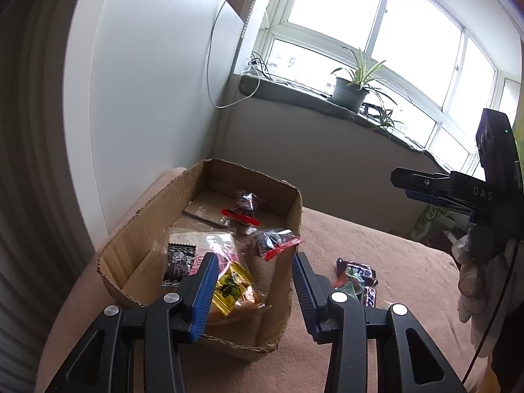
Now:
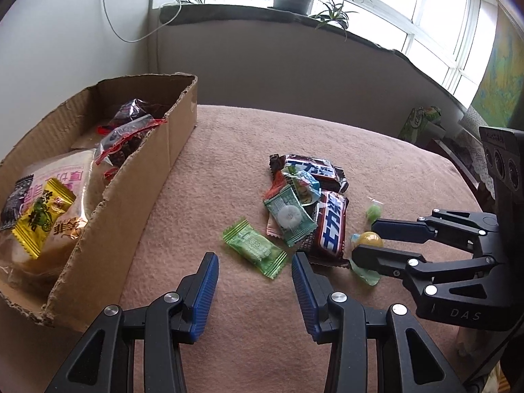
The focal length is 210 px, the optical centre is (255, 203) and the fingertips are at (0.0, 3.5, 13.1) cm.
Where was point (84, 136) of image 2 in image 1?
[194, 202]
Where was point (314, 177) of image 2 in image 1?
[362, 277]
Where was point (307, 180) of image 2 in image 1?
[358, 279]
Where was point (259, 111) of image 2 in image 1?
[324, 215]
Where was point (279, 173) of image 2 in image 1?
[344, 273]
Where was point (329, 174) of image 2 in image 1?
[369, 275]
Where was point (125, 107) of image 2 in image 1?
[246, 199]
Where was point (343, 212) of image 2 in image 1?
[374, 299]
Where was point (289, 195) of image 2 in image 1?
[350, 288]
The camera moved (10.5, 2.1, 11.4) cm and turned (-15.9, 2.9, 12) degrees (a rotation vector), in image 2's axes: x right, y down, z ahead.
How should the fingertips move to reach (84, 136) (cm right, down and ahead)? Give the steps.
In image 1: (194, 202)
Lens distortion: too large to triangulate
Depth by eye ≈ 19.6 cm
Right of the camera ≈ -22.5 cm
Down from the camera ≈ -8.9 cm
From the fingertips = (right, down, depth) − fingertips = (-22.5, -8.9, 19.6) − (0.0, 3.5, 13.1) = (-22.5, -12.4, 6.5) cm
Would closing now pinch that exact spot? no
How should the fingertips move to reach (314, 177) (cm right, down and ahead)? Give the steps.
In image 1: (362, 277)
Lens distortion: too large to triangulate
Depth by eye ≈ 18.5 cm
Right of the camera ≈ 5.4 cm
Down from the camera ≈ -2.4 cm
From the fingertips = (right, down, depth) − fingertips = (5.4, -2.4, 18.5) − (0.0, 3.5, 13.1) = (5.4, -5.9, 5.4) cm
Would closing now pinch that exact spot? no
